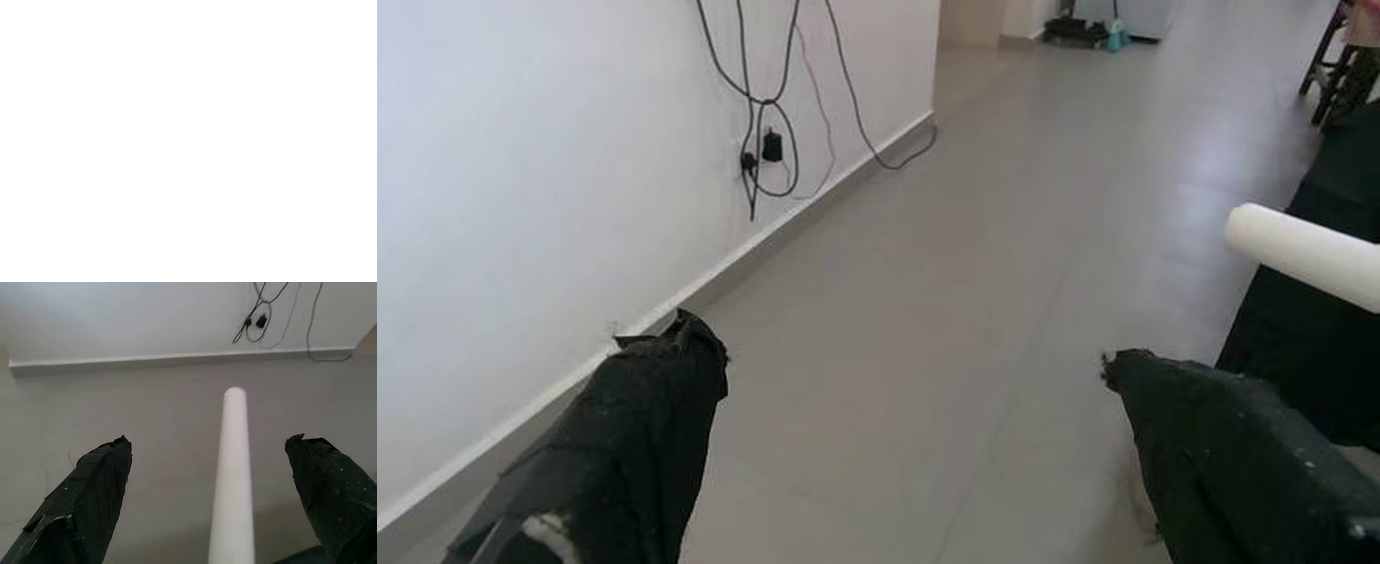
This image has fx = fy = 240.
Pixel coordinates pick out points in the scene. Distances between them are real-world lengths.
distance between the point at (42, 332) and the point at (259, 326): 100.7 cm
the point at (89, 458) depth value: 7.8 cm
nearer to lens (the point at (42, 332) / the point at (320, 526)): the point at (320, 526)
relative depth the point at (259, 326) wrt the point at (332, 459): 116.9 cm
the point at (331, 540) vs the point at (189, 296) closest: the point at (331, 540)
